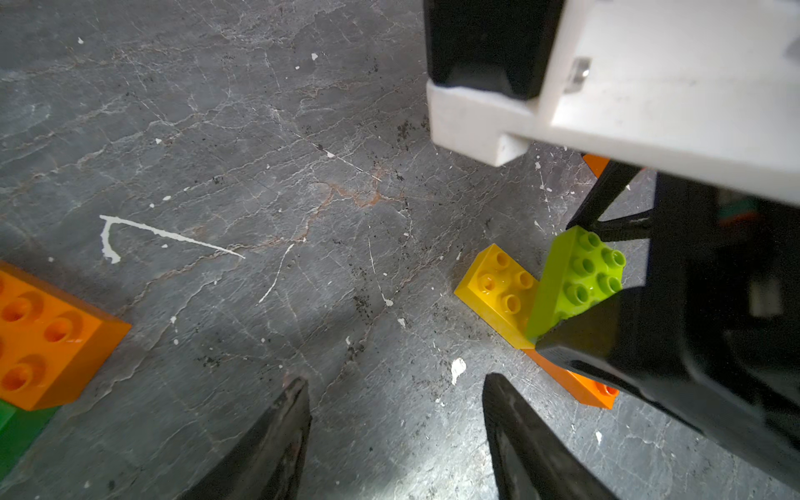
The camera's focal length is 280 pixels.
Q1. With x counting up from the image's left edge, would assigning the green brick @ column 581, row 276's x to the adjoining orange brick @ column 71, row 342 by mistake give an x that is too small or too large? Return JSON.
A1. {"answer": "too large"}

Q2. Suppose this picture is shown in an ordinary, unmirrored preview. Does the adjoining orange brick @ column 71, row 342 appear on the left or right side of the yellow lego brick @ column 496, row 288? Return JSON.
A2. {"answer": "left"}

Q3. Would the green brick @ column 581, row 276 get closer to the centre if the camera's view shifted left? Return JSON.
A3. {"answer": "no"}

